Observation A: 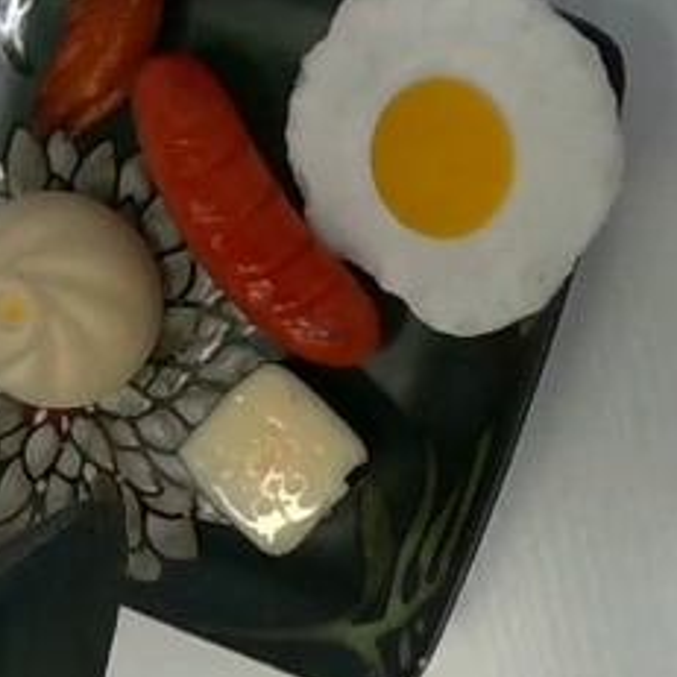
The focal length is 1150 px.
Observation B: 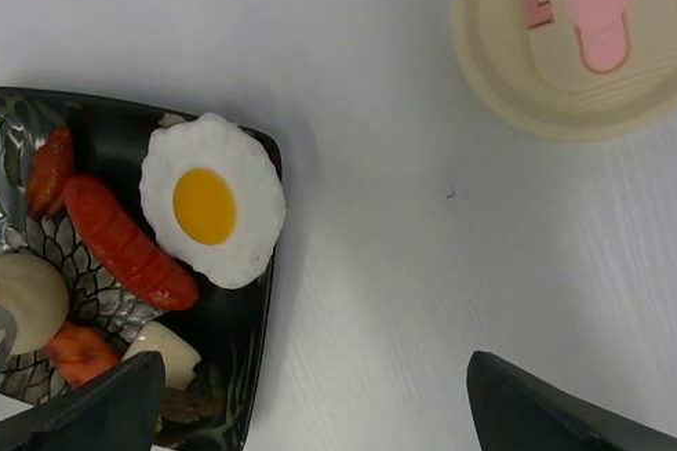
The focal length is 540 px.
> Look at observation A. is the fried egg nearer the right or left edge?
Right.
